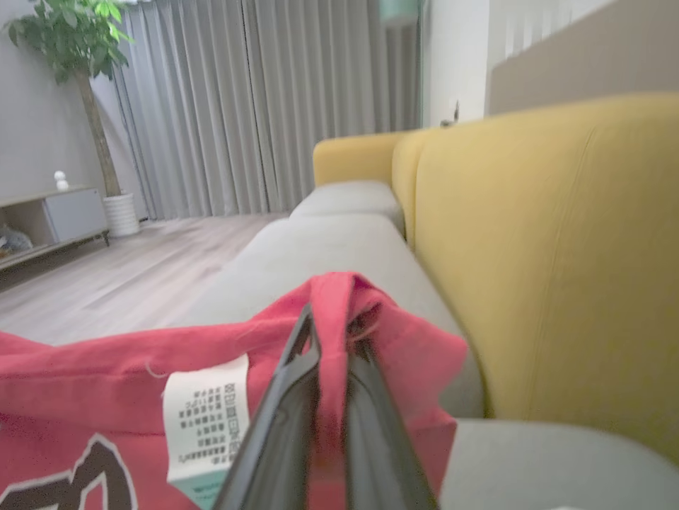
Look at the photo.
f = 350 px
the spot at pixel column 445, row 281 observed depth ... 84 centimetres
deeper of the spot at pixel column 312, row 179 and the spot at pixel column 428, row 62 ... the spot at pixel column 312, row 179
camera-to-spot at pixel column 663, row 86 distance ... 61 centimetres
